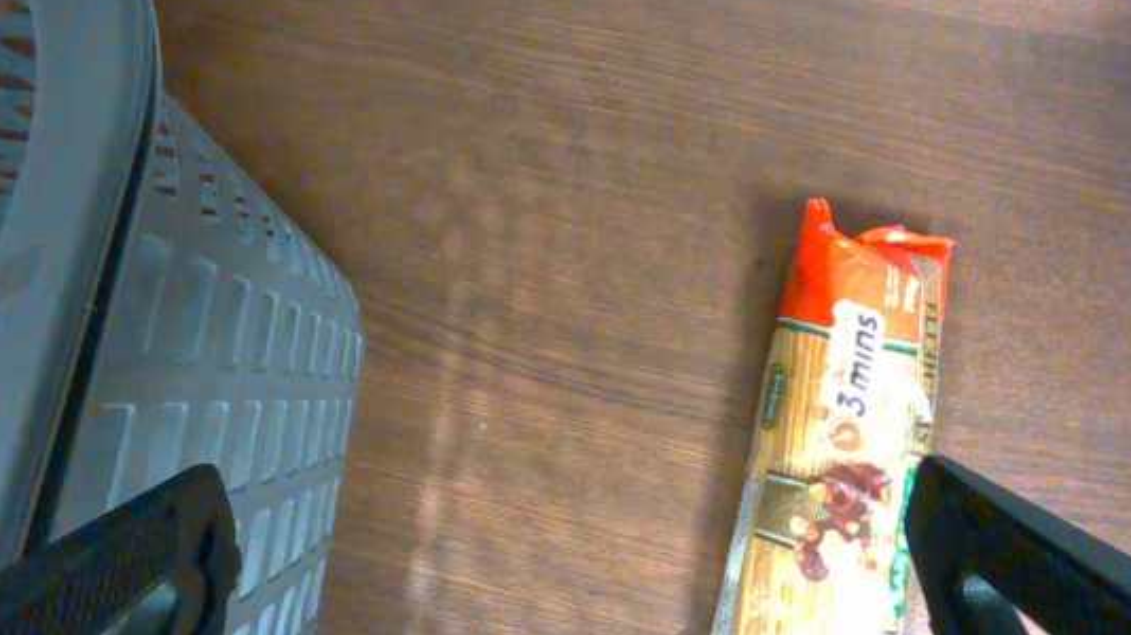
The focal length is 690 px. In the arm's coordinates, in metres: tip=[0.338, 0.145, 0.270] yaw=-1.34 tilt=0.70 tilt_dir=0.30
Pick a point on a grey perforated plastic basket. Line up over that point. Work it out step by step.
Grey perforated plastic basket: pixel (178, 350)
Going straight down, the gripper lands at: (601, 446)
Gap right in the image ≈ -0.101 m
Gap up in the image ≈ 0.028 m
Image right, in the arm's axes = (cos(yaw), sin(yaw)) = (cos(-1.34), sin(-1.34)) = (0.229, -0.973)
Image up, in the arm's axes = (-sin(yaw), cos(yaw)) = (0.973, 0.229)
Move = gap right * image right + gap up * image up = -0.101 * (0.229, -0.973) + 0.028 * (0.973, 0.229) = (0.004, 0.105) m
Goal = tip + move = (0.338, 0.145) + (0.004, 0.105) = (0.342, 0.250) m
Distance to move = sqrt(0.004^2 + 0.105^2) = 0.105 m
Lined up already (within 0.02 m)? 0.105 >= 0.02, so no
